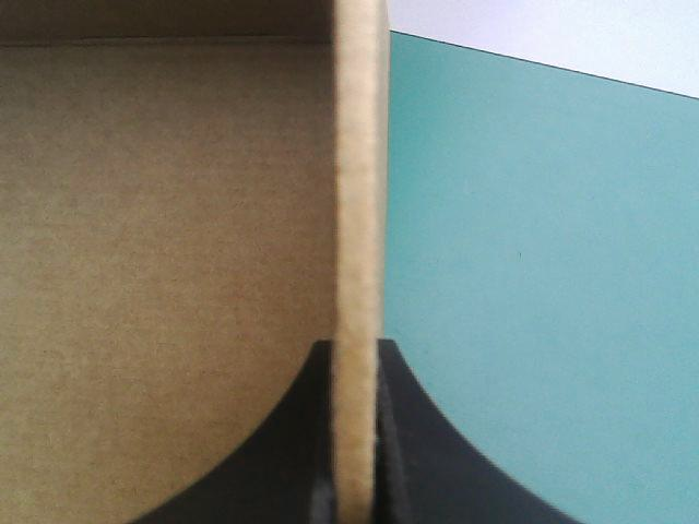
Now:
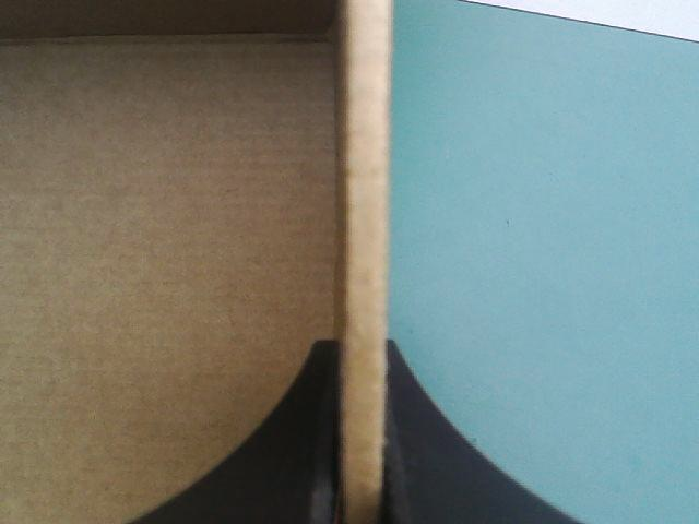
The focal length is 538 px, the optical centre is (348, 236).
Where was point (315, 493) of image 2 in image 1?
on the gripper
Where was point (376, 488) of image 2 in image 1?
moved
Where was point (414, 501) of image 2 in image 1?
on the gripper
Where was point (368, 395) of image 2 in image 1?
moved
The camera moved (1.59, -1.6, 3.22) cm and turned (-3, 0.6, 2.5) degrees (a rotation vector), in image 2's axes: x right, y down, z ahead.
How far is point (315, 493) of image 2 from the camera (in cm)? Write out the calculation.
Match in image 1: it moves with the camera, so can't triangulate
Estimated depth: about 6.5 cm
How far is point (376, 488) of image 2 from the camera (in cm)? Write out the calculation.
Match in image 1: it moved, so can't triangulate
Estimated depth: about 7.4 cm
